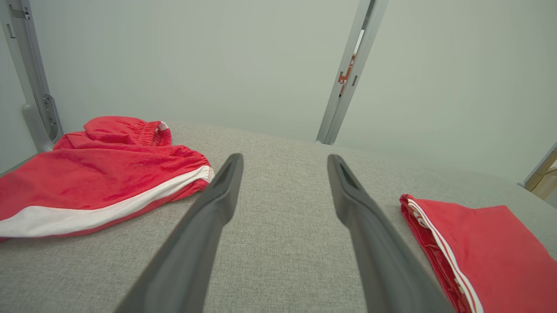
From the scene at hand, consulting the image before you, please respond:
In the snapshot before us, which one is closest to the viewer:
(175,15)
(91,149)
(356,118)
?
(91,149)

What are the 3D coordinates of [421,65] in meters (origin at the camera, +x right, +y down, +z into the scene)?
(0.472, -0.278, 0.687)

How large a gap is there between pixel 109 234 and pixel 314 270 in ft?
0.685

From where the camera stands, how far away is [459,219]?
0.284 meters

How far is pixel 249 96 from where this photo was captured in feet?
2.400

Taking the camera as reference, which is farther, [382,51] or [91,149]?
[382,51]

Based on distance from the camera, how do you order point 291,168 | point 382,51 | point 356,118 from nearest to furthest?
point 291,168 < point 382,51 < point 356,118

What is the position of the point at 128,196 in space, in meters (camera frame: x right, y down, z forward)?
(-0.169, 0.053, 0.235)

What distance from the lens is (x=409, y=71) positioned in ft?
2.289

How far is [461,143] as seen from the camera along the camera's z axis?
82.6 centimetres

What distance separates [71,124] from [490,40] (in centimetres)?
149.9

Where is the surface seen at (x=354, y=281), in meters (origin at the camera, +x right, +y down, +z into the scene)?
(0.078, 0.135, 0.214)

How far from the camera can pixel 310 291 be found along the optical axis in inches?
7.82

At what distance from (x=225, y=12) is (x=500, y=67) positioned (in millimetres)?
926

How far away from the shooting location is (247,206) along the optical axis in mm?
268

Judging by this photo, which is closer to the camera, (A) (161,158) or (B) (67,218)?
(B) (67,218)

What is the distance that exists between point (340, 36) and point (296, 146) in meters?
0.423

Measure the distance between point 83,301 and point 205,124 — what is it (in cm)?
35.4

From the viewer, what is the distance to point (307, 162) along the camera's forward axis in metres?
0.388

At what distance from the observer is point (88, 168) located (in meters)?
0.235

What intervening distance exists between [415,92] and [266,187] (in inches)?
27.56

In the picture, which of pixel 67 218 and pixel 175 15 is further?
pixel 175 15

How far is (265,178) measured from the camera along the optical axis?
32.3 centimetres
